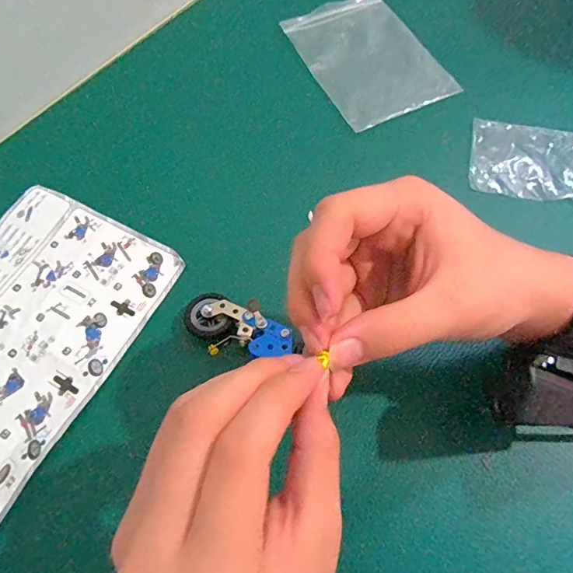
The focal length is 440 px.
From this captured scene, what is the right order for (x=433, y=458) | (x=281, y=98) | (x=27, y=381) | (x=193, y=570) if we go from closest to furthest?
(x=193, y=570) → (x=433, y=458) → (x=27, y=381) → (x=281, y=98)

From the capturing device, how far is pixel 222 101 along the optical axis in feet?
1.416

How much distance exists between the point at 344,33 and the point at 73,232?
13.16 inches

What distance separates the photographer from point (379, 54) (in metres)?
0.440

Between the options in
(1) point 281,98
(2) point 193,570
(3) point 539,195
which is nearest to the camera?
(2) point 193,570

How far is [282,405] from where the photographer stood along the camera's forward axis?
16.4cm

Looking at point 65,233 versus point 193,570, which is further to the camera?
point 65,233

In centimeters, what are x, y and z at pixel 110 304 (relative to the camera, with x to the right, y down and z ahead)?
(-13.8, 1.4, 34.6)

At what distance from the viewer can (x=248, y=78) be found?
1.431ft

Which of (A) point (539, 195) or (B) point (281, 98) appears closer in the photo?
(A) point (539, 195)

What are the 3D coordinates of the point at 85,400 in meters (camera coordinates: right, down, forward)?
(-0.143, 0.081, 0.313)

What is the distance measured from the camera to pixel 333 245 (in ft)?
0.589

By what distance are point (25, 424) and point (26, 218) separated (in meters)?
0.175

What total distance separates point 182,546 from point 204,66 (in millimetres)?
441

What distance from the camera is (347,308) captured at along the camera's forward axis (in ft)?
0.731

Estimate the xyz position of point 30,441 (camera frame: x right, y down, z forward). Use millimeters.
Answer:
(-176, 106, 304)

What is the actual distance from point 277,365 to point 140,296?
20.7 cm

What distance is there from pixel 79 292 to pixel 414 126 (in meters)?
0.321

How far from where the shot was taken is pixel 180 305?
0.343m

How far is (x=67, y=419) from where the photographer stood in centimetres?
30.7

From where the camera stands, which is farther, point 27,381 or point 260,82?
point 260,82

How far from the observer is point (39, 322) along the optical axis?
340 millimetres

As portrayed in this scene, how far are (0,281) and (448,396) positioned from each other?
1.165ft
